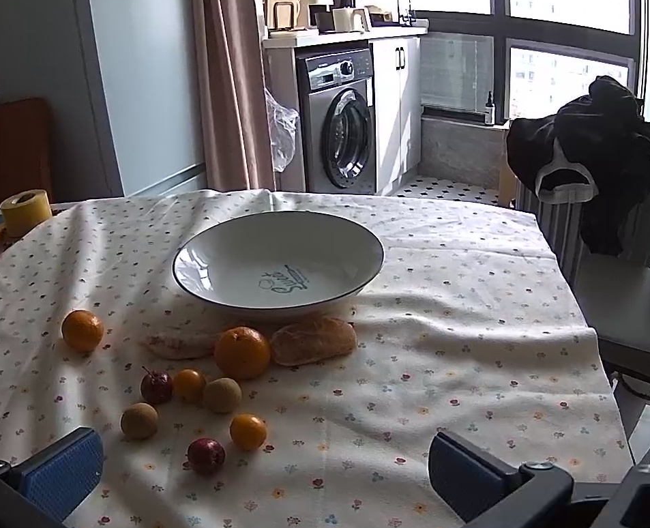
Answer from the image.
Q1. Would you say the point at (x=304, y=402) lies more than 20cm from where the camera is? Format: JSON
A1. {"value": true}

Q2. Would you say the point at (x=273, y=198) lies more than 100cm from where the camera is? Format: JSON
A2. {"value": false}

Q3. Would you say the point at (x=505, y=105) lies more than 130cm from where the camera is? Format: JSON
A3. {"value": true}

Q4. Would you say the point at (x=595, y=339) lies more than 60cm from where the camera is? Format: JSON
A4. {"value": false}

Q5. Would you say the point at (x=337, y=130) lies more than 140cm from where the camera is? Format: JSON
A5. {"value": true}

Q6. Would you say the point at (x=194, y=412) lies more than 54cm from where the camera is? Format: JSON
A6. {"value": false}

